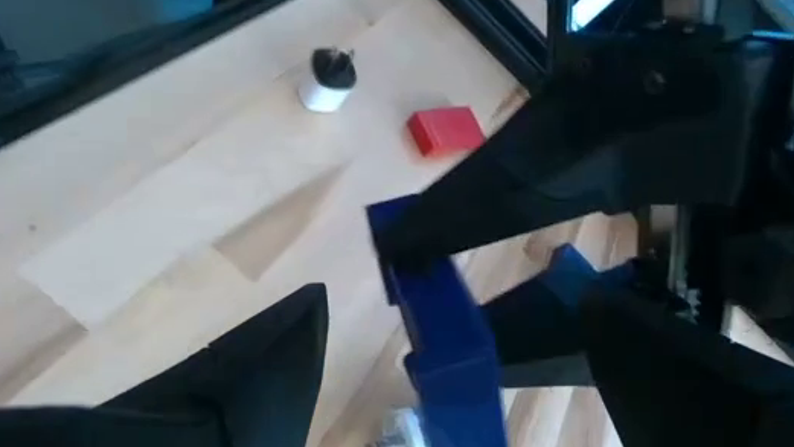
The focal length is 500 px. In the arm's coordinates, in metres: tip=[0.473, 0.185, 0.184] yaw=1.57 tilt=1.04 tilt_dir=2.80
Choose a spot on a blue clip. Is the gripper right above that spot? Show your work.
Blue clip: pixel (453, 359)
Where the gripper would land: (251, 434)
Offset right in the picture: about -0.010 m (as if seen from straight overhead; perspective puts the point's pixel right of the landing spot)
Offset up in the picture: about -0.017 m (as if seen from straight overhead; perspective puts the point's pixel above the landing spot)
Picture right, in the arm's axes = (cos(yaw), sin(yaw)) = (cos(1.57), sin(1.57)) = (0.001, 1.000)
Picture up, in the arm's axes = (-sin(yaw), cos(yaw)) = (-1.000, 0.001)
Move = offset right * picture right + offset up * picture up = -0.010 * (0.001, 1.000) + (-0.017) * (-1.000, 0.001) = (0.017, -0.010) m
New position = tip + move = (0.473, 0.185) + (0.017, -0.010) = (0.490, 0.175) m
Length of the move = sqrt(0.017^2 + (-0.010)^2) = 0.01972 m
Lined up (within 0.02 m)? 0.01972 < 0.02, so yes
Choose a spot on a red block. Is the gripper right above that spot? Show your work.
Red block: pixel (445, 130)
Where the gripper would land: (251, 434)
Offset right in the picture: about 0.104 m
Offset up in the picture: about 0.232 m
Picture right, in the arm's axes = (cos(yaw), sin(yaw)) = (cos(1.57), sin(1.57)) = (0.001, 1.000)
Picture up, in the arm's axes = (-sin(yaw), cos(yaw)) = (-1.000, 0.001)
Move = offset right * picture right + offset up * picture up = 0.104 * (0.001, 1.000) + 0.232 * (-1.000, 0.001) = (-0.232, 0.104) m
New position = tip + move = (0.473, 0.185) + (-0.232, 0.104) = (0.241, 0.289) m
Length of the move = sqrt((-0.232)^2 + 0.104^2) = 0.254 m
Lined up (within 0.02 m)? 0.254 >= 0.02, so no
